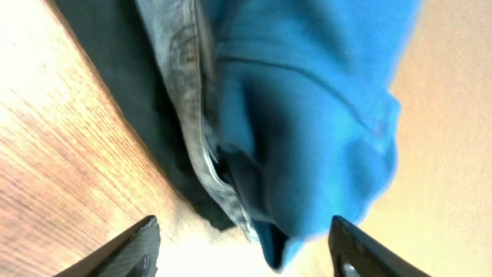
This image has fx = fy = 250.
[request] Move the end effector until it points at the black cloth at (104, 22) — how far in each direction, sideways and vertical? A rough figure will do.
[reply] Left by 8 centimetres, up by 7 centimetres.
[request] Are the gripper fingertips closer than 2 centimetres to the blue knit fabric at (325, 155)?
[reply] Nope.
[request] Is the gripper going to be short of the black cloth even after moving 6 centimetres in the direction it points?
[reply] Yep.
